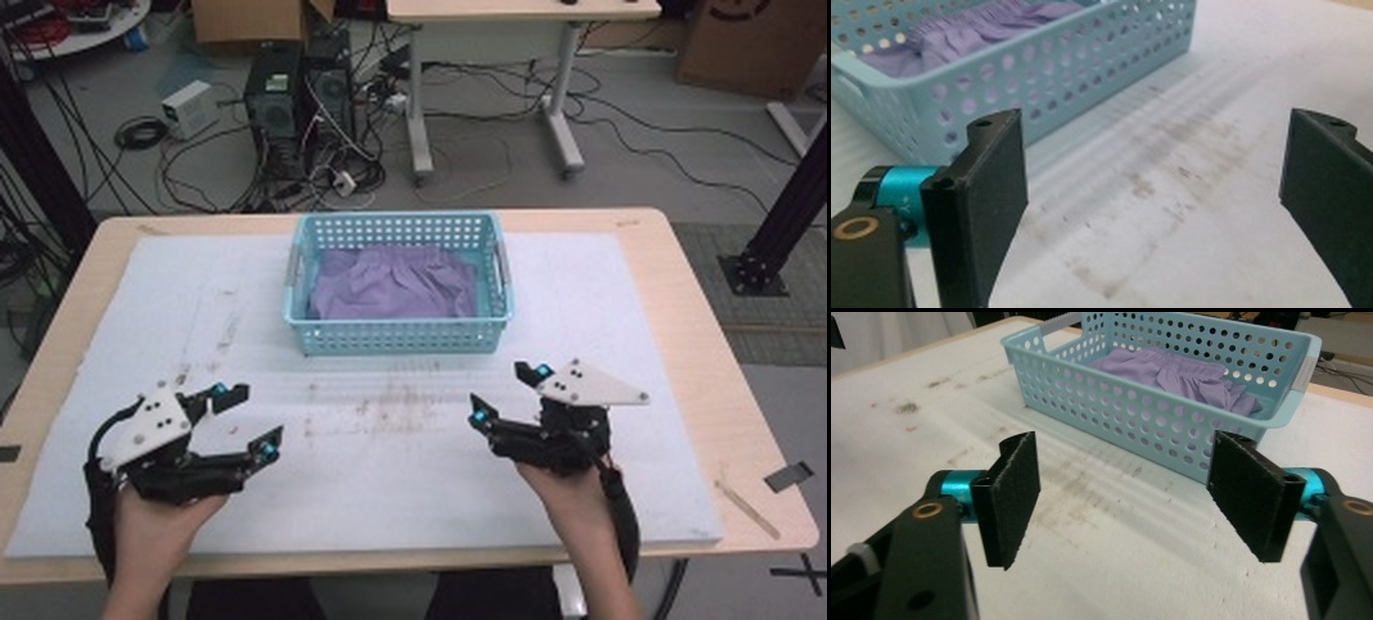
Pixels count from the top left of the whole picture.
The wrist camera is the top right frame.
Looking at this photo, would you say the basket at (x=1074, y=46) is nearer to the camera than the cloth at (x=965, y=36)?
yes
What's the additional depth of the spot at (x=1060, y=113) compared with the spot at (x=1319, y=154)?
Looks like 0.219 m.
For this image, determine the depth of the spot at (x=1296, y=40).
Depth: 0.426 m.
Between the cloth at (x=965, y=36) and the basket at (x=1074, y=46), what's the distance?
Around 0.139 m, point to point.
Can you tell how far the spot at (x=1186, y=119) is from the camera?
I'd estimate 0.323 m.
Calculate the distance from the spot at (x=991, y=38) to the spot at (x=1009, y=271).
Estimated: 0.240 m.
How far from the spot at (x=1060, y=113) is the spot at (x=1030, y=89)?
I get 0.040 m.
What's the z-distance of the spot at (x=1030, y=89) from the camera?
The spot at (x=1030, y=89) sits about 0.277 m away.
